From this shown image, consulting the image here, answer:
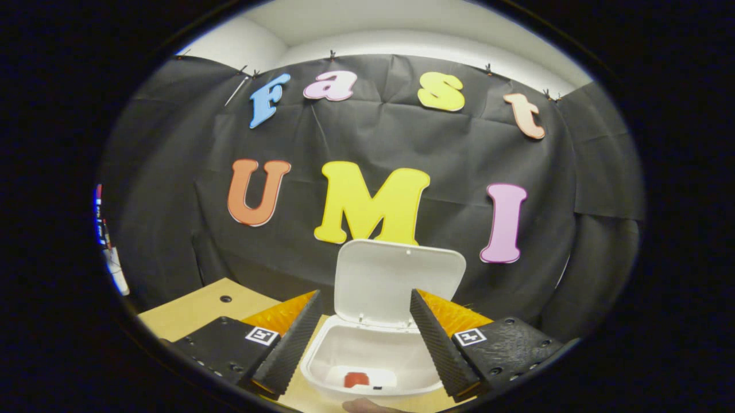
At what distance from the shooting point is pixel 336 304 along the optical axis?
0.893ft

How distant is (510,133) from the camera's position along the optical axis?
0.479m

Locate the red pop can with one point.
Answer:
(356, 380)

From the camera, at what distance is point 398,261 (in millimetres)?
250

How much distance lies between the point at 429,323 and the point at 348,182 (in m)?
0.539

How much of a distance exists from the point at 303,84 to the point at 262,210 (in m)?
0.668

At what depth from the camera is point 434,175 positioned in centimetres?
54.8

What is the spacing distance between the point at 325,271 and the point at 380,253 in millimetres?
428

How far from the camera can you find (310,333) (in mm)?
101

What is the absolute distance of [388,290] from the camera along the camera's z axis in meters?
0.260

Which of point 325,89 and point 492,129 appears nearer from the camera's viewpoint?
point 492,129

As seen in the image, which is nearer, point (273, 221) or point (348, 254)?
point (348, 254)

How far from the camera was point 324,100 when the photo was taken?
59.5 centimetres

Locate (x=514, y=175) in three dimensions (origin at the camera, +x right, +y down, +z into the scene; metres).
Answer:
(0.509, -0.146, 0.480)

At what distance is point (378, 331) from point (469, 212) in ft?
1.537

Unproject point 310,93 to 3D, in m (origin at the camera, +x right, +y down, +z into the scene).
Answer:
(-0.248, -0.576, 0.597)

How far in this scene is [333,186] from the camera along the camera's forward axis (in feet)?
1.944

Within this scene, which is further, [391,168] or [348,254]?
[391,168]
